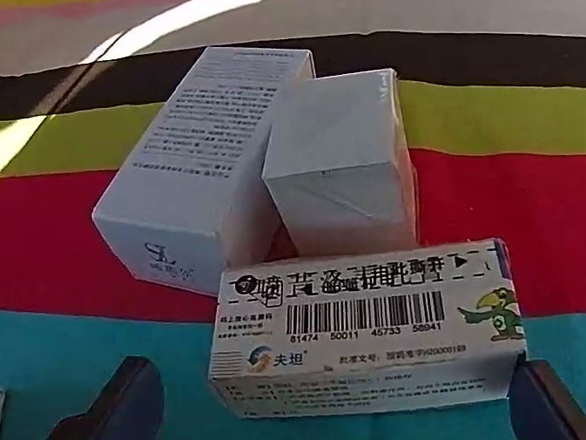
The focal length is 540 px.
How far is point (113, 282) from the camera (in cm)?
17.0
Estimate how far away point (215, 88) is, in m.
0.173
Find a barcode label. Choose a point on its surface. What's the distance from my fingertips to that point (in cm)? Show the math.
Where the fingertips would meet: pixel (337, 360), depth ≈ 12.9 cm
Barcode label: pixel (422, 305), depth ≈ 12.2 cm
Ahead = object depth − fingertip depth = 12.2 − 12.9 = -0.7 cm
Right of the fingertips ≈ 2.0 cm
Down from the fingertips ≈ -1.5 cm
Straight-line distance = √(ahead² + right² + down²) = √((-0.7)² + 2.0² + (-1.5)²) = 2.6 cm
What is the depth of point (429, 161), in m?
0.190
